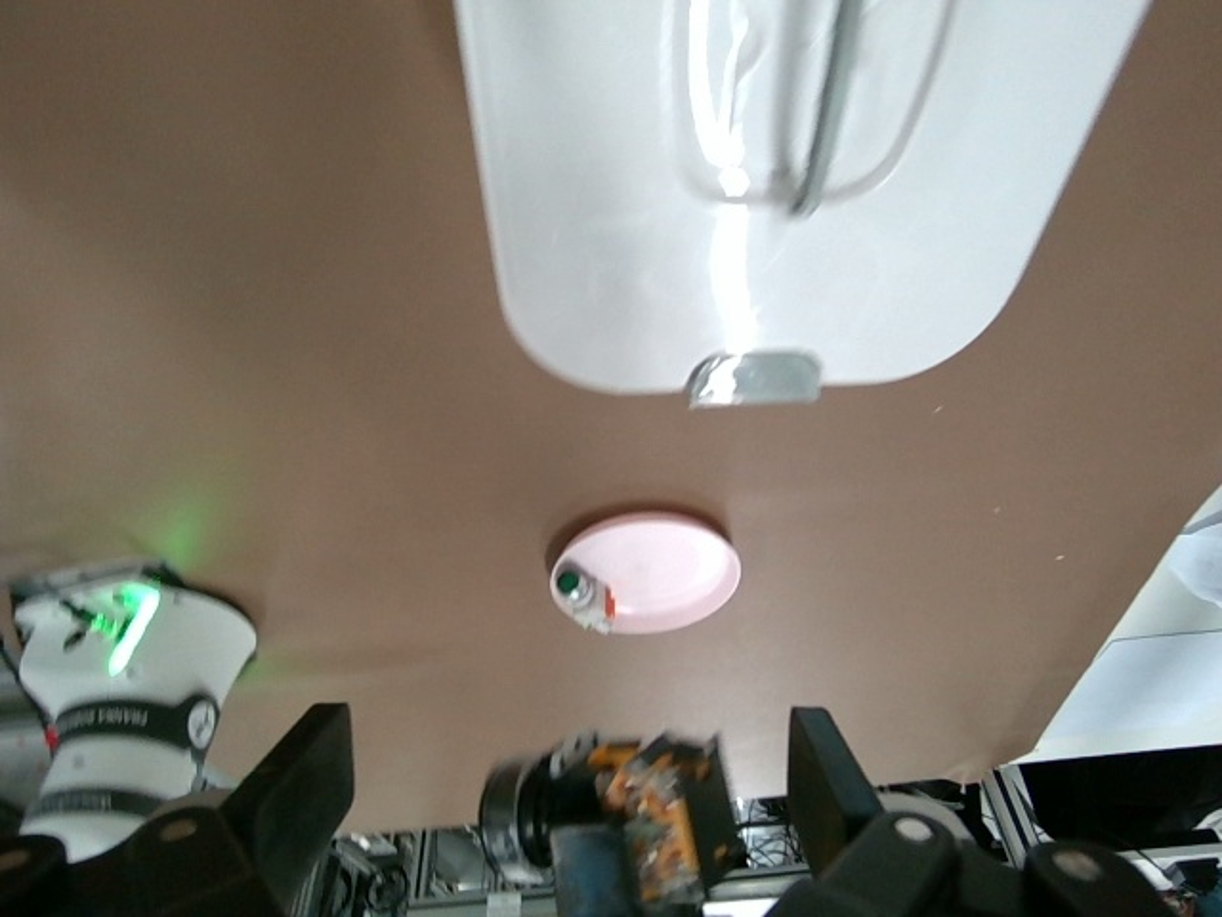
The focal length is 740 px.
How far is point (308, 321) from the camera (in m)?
0.500
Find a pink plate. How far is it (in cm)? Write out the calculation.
Position in the image: (669, 572)
Edges: (552, 573), (739, 573)
Size in the image = 739 - 552 = 187 px
Real size ~ 18.0 cm
Depth = focal length * real size / size in the image = 740 * 18.0 / 187 = 71.2 cm
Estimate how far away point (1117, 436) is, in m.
0.631
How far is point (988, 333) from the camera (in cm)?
54.2
